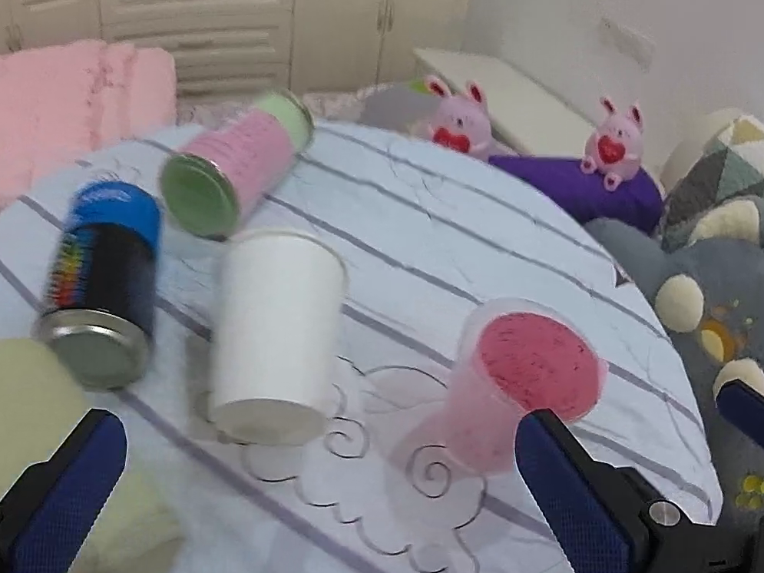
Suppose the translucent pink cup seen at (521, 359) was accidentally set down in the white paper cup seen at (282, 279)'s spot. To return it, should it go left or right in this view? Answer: right
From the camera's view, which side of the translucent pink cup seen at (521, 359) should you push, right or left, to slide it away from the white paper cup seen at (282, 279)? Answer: left
